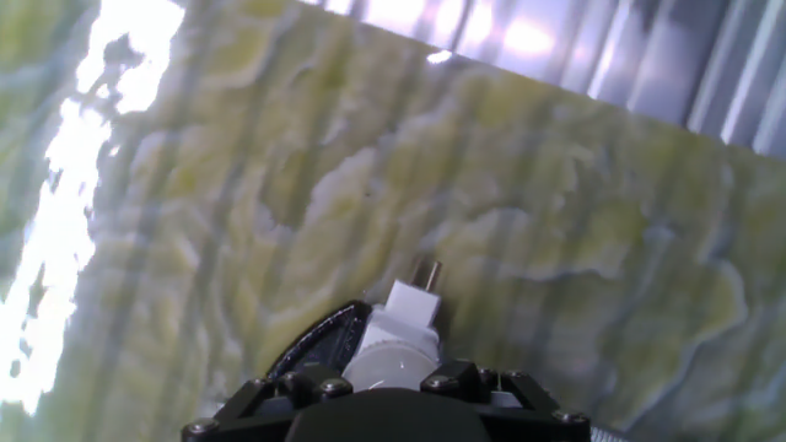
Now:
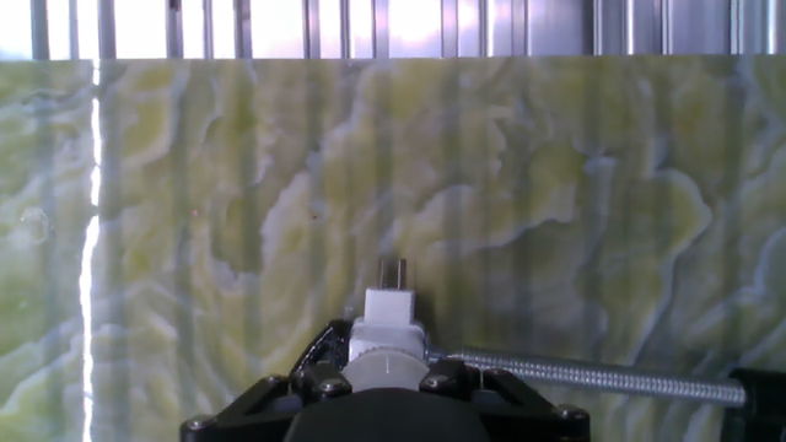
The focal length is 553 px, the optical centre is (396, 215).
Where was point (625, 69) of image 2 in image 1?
[715, 153]
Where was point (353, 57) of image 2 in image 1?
[459, 53]
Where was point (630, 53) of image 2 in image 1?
[725, 140]
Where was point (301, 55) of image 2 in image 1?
[410, 35]
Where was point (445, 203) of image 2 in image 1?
[497, 221]
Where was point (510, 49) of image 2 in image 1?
[612, 96]
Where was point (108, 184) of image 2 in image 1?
[178, 96]
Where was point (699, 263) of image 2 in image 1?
[719, 358]
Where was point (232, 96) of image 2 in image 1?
[329, 51]
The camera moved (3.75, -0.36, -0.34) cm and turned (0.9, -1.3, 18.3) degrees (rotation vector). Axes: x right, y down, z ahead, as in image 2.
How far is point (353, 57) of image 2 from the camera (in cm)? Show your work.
Same point in image 1: (459, 53)
Lens distortion: small
Corrected for the turn = (459, 53) rotated by (-0.9, 1.3, -18.3) degrees = (419, 48)
Parallax in x = 419 - 353 = 66 px
Pixels from centre = 419 - 396 = 23 px
Depth = (focal length × move right - pixels from centre × move ahead) / parallax = (553 × 3.75 - 23 × (-0.34)) / 66 = (2073.75 - (-7.82)) / 66 = 2081.57 / 66 = 31.5 cm
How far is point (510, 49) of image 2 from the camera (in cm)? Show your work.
Same point in image 1: (612, 96)
Lens distortion: small
Corrected for the turn = (612, 96) rotated by (-0.9, 1.3, -18.3) degrees = (578, 40)
Parallax in x = 578 - 510 = 68 px
Pixels from centre = 578 - 396 = 182 px
Depth = (focal length × move right - pixels from centre × move ahead) / parallax = (553 × 3.75 - 182 × (-0.34)) / 68 = (2073.75 - (-61.88)) / 68 = 2135.63 / 68 = 31.4 cm
